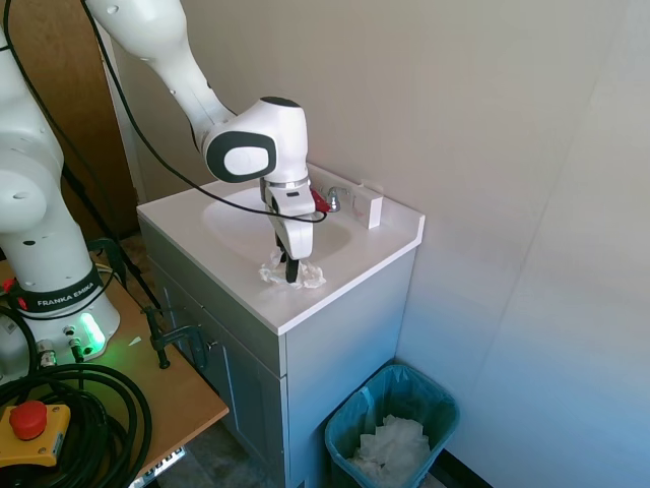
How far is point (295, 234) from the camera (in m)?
0.676
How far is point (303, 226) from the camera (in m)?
0.678
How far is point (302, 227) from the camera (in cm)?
67.7
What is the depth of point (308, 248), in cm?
69.5
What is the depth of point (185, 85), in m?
0.651
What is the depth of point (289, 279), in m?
0.791
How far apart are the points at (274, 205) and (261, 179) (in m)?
0.058
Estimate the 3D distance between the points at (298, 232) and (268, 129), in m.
0.173
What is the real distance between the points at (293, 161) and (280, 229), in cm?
13.4
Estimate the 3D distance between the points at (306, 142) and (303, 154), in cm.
2.0
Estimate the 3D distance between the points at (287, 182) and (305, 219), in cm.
7.0
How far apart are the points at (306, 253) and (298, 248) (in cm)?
1.9
